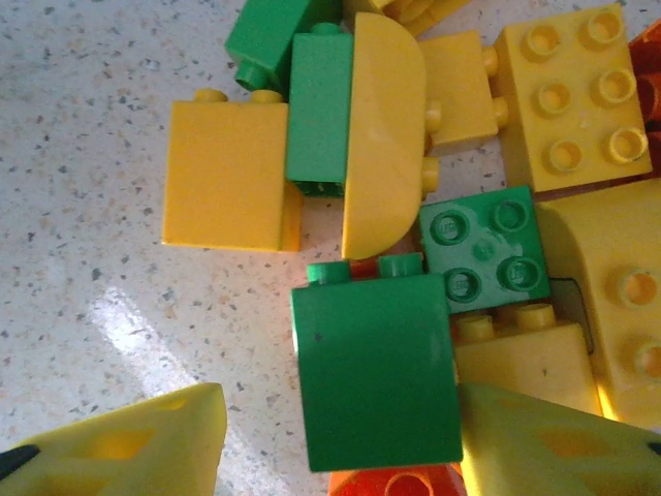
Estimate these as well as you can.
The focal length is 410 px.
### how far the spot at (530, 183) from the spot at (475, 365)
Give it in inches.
2 in

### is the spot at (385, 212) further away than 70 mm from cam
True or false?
true

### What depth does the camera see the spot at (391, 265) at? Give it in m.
0.09 m

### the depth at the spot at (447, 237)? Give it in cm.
11 cm

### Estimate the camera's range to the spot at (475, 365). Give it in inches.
4 in

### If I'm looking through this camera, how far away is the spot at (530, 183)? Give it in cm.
11 cm

